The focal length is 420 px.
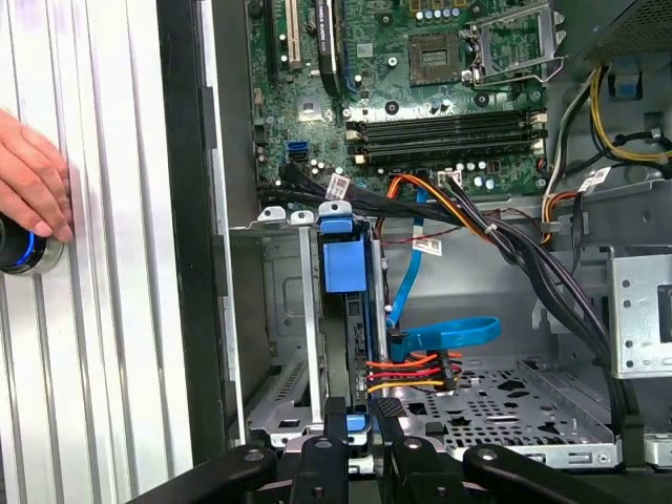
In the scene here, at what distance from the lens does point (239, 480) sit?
9.8 centimetres

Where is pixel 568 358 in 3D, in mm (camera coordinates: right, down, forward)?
(189, 82, 332)

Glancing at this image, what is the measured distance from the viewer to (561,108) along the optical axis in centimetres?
35.0

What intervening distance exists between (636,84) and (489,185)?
5.96 inches

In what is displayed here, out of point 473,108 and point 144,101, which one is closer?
point 473,108

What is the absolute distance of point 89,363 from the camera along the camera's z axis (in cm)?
40.6

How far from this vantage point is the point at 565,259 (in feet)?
0.988

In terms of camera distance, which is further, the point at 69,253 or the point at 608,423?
the point at 69,253

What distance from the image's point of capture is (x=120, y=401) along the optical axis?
0.404 m

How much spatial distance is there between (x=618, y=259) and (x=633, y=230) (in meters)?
0.052

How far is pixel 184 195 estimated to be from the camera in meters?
0.210

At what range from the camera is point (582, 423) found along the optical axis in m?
0.245

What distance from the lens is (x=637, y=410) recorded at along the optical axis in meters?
0.222

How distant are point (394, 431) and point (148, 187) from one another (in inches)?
13.79

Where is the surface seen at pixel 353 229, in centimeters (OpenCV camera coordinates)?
(1.1, -1.5, 22.6)

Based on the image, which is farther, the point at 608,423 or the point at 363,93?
the point at 363,93

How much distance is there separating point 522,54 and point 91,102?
15.50 inches

